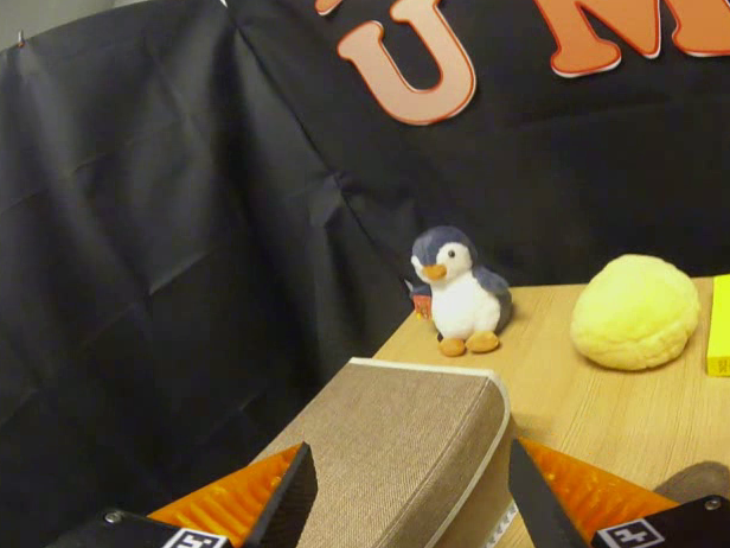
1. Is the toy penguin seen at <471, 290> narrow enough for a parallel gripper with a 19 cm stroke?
yes
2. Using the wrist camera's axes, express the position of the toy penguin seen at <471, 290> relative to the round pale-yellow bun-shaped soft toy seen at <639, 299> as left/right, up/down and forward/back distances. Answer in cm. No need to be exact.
left: 17, up: 1 and forward: 20
